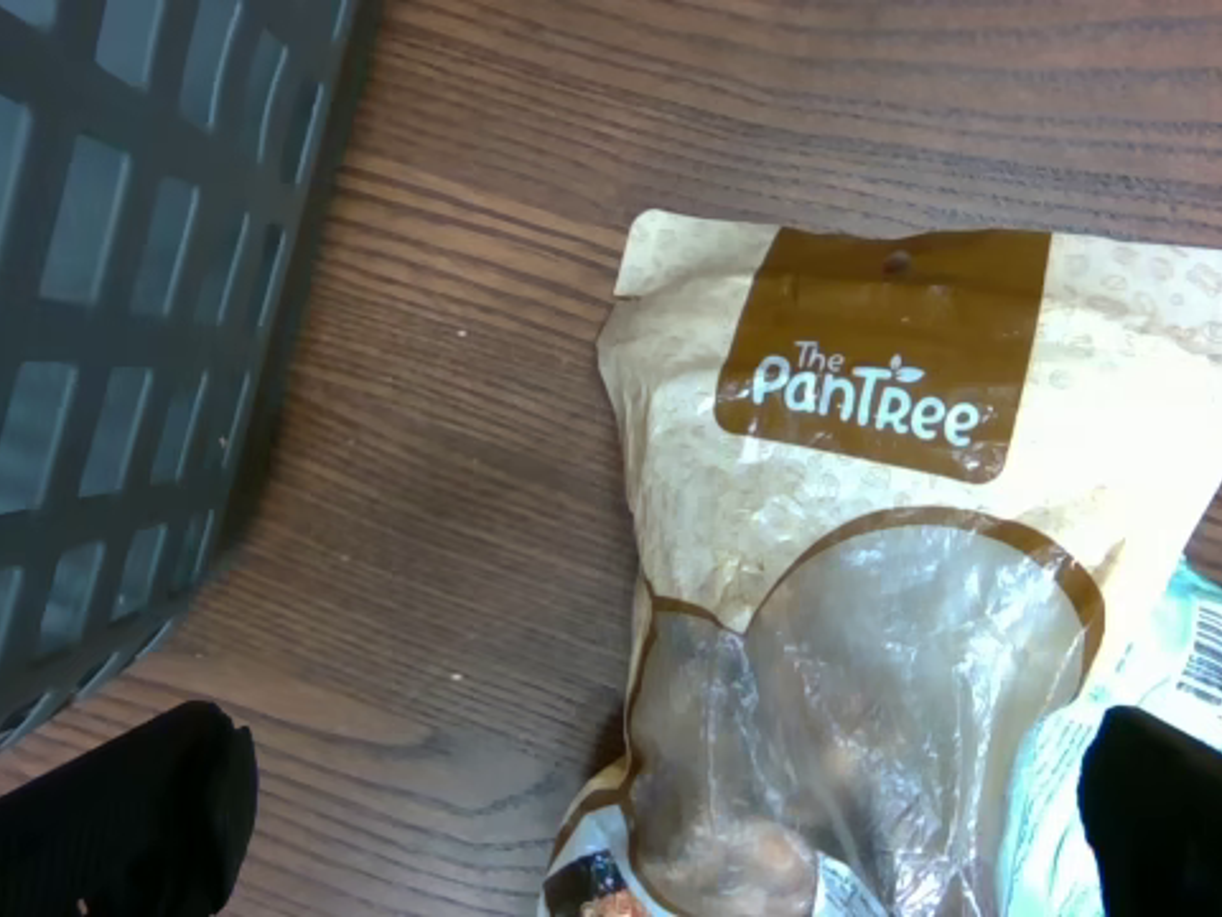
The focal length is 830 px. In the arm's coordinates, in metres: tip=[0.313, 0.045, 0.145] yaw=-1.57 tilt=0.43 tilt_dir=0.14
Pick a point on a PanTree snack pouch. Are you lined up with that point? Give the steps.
PanTree snack pouch: at (933, 411)
Where the gripper would land: (664, 582)
Error right in the image ≈ 0.062 m
Error up in the image ≈ 0.042 m
Image right, in the arm's axes = (cos(yaw), sin(yaw)) = (cos(-1.57), sin(-1.57)) = (0.001, -1.000)
Image up, in the arm's axes = (-sin(yaw), cos(yaw)) = (1.000, 0.001)
Move = error right * image right + error up * image up = 0.062 * (0.001, -1.000) + 0.042 * (1.000, 0.001) = (0.042, -0.062) m
New position = tip + move = (0.313, 0.045) + (0.042, -0.062) = (0.355, -0.017) m
Length of the move = sqrt(0.042^2 + (-0.062)^2) = 0.075 m
Lined up (within 0.02 m)? 0.075 >= 0.02, so no
